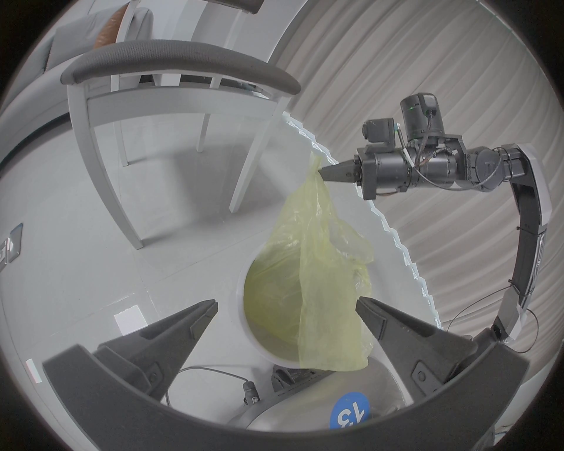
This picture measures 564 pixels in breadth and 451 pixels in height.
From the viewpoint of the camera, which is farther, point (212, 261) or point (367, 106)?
point (367, 106)

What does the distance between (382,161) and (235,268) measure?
44.4 cm

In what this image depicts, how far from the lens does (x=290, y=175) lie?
0.849 metres

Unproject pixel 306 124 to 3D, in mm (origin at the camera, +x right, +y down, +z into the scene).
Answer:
(237, -1029, 1364)

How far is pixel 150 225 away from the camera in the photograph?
1.220 ft

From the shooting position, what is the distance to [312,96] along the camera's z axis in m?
1.193

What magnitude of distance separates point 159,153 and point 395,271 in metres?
1.533

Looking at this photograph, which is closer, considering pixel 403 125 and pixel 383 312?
pixel 383 312

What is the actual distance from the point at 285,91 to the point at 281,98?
31mm

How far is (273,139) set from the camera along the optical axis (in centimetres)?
100.7

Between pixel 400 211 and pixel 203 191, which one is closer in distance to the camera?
pixel 203 191

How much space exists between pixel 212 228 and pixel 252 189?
10.18 inches

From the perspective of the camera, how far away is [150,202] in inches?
15.82

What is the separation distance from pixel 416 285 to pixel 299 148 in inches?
60.04

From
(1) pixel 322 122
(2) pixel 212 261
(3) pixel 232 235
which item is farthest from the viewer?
(1) pixel 322 122

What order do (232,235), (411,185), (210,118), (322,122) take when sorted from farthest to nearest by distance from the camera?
(322,122), (210,118), (232,235), (411,185)

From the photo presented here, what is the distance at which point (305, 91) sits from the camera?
1193mm

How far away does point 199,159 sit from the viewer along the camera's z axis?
0.591m

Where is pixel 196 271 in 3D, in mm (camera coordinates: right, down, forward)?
(-246, 128, 384)

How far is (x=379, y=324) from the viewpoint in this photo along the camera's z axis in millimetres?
65

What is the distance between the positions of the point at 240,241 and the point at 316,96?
1.534 meters

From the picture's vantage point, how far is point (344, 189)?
111.6 cm

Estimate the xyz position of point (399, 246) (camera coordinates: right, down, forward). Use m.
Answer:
(1.014, 0.182, 1.127)
